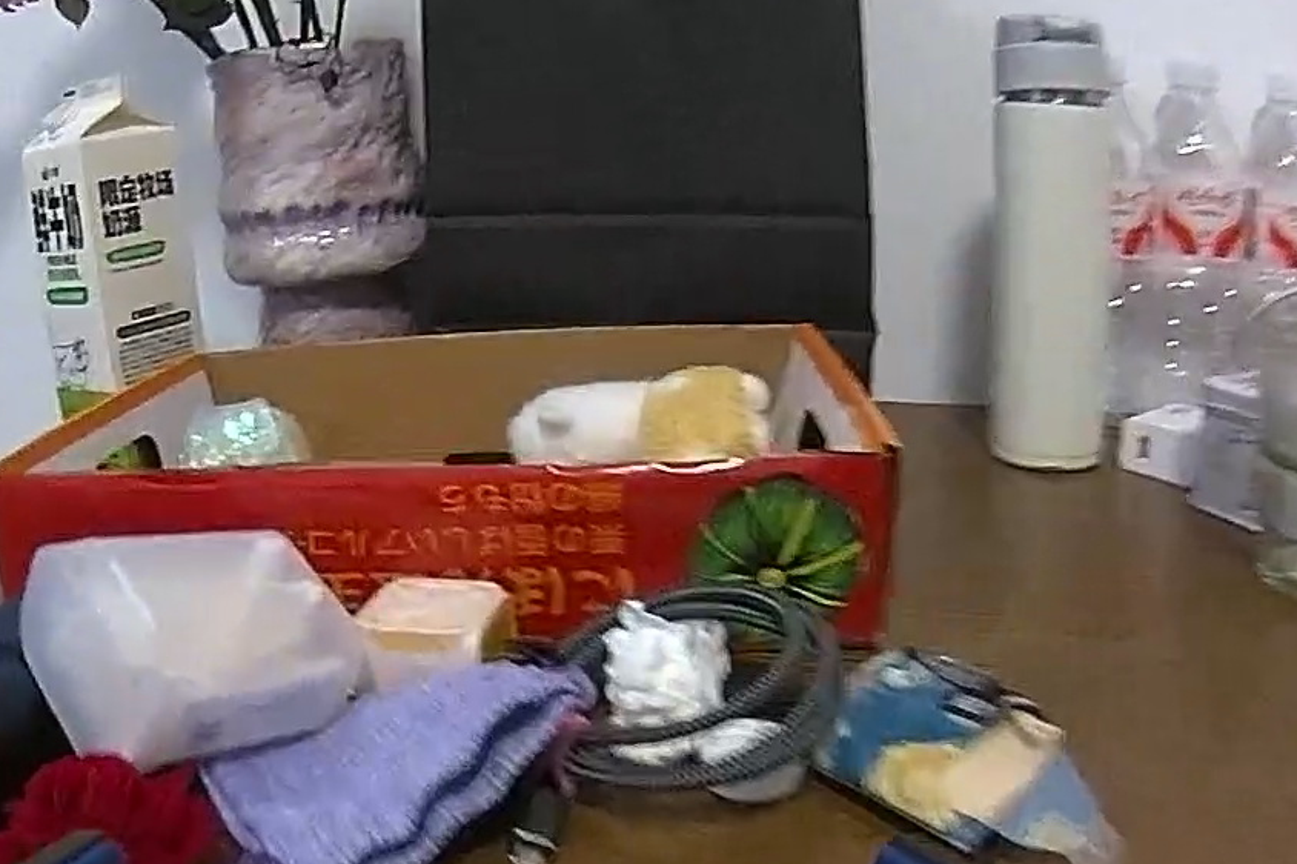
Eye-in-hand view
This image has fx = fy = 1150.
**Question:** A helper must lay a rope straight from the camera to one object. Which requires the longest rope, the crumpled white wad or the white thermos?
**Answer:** the white thermos

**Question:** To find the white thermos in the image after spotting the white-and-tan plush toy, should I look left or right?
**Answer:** right

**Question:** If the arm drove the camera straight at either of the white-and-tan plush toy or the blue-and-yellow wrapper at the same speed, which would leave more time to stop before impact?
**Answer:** the white-and-tan plush toy

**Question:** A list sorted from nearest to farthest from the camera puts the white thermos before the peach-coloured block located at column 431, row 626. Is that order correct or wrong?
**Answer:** wrong

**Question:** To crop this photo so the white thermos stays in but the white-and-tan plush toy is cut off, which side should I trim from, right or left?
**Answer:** left

